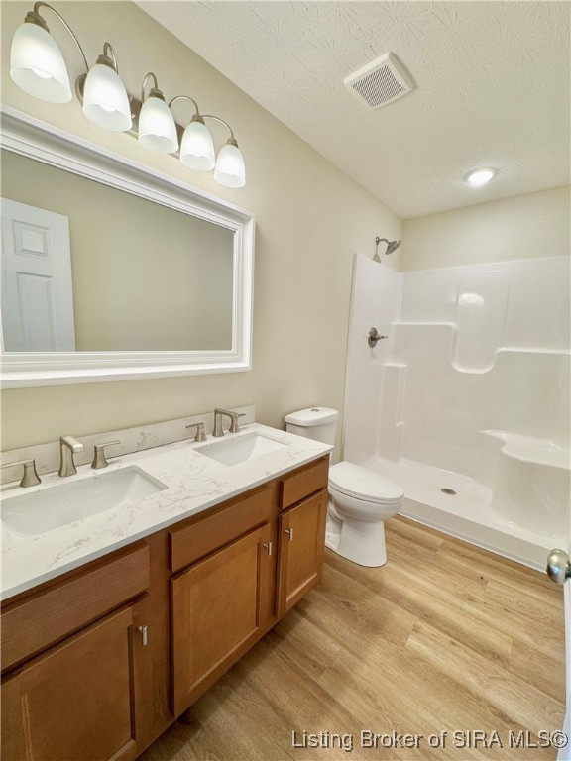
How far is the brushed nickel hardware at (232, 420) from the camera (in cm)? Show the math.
Opposite edges: (213, 414), (245, 414)
True size ≈ 15.1 cm
Apparent size = 245 - 213 = 32 px
Focal length ≈ 310 px
Distance from the camera = focal length * true size / apparent size = 310 * 15.1 / 32 = 146.3 cm
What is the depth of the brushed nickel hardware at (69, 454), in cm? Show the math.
Opposite edges: (70, 435), (68, 477)
True size ≈ 13.6 cm
Apparent size = sqrt((70 - 68)^2 + (477 - 435)^2) = 42 px
Distance from the camera = focal length * true size / apparent size = 310 * 13.6 / 42 = 100.4 cm
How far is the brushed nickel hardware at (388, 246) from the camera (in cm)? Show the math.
Opposite edges: (374, 242), (401, 242)
True size ≈ 22.2 cm
Apparent size = 401 - 374 = 27 px
Distance from the camera = focal length * true size / apparent size = 310 * 22.2 / 27 = 254.9 cm
